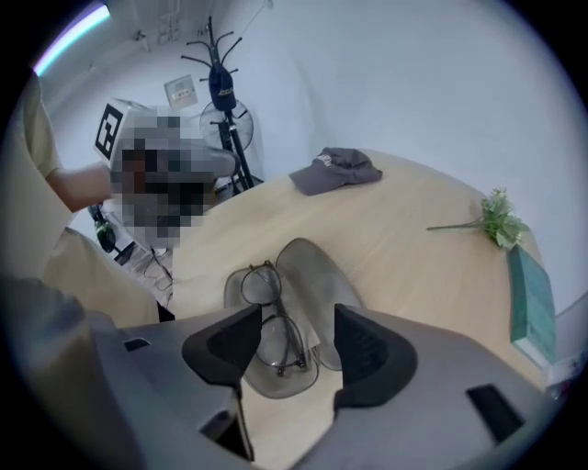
<question>Along the viewing direction, how far away is the spot at pixel (271, 261)? A rough figure will do.</question>
<answer>approx. 254 millimeters</answer>
<question>I'd like the distance from the camera to the spot at pixel (285, 126). A rough figure will do.</question>
<answer>approx. 1263 millimeters</answer>
<question>Which of the spot at pixel (395, 218) and the spot at pixel (368, 117) is the camera farther from?</question>
<answer>the spot at pixel (368, 117)</answer>
<question>how far is the spot at pixel (271, 261) from the spot at pixel (313, 227) in real life
A rough figure will do.</question>
<answer>approx. 116 millimeters</answer>
